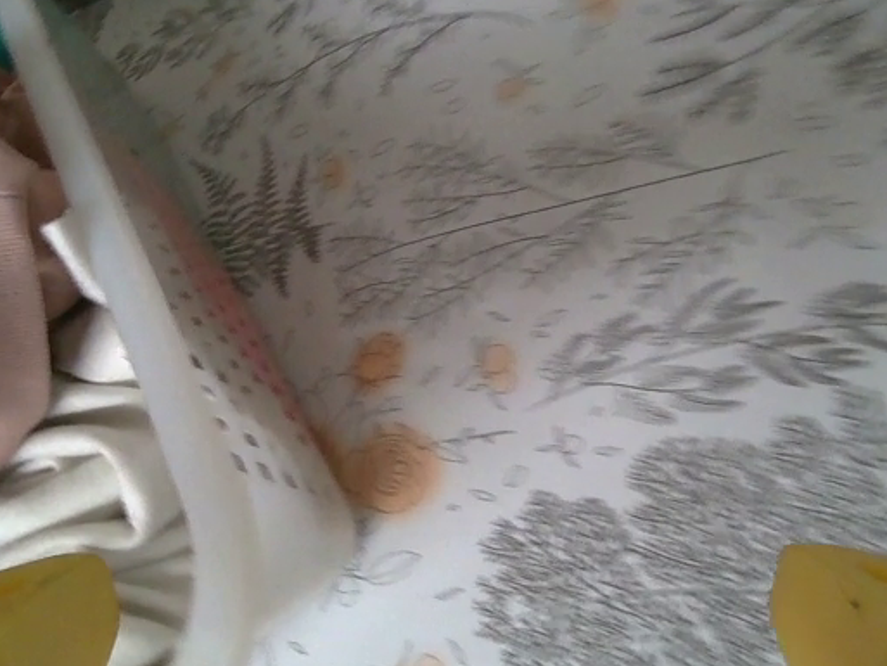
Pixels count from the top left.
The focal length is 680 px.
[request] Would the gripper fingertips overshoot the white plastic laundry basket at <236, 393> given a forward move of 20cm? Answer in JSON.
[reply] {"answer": true}
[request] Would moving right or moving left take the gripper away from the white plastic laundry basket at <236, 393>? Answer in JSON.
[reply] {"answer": "right"}
